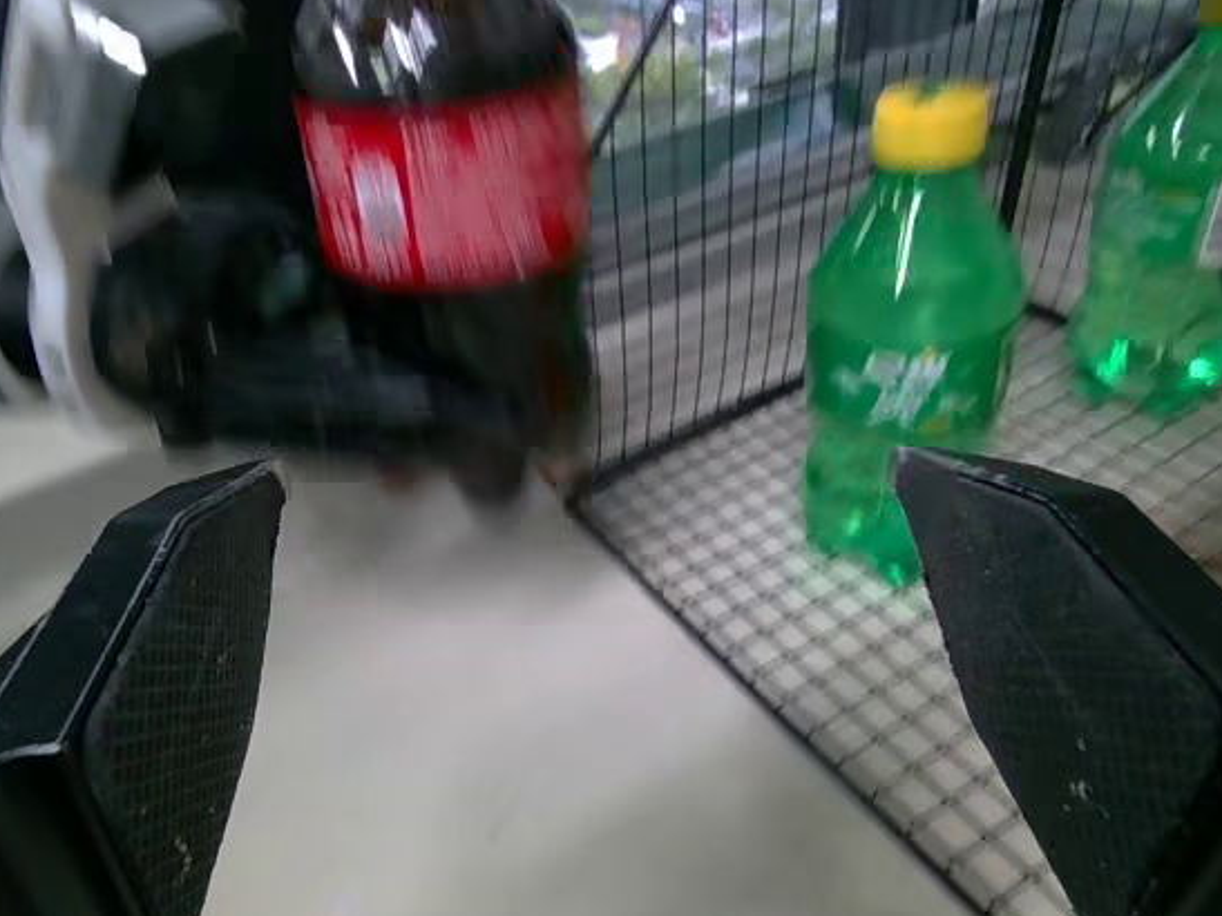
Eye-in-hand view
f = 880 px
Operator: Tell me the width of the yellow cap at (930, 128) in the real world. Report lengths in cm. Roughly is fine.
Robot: approximately 3 centimeters
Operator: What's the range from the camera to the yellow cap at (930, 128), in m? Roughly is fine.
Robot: approximately 0.23 meters
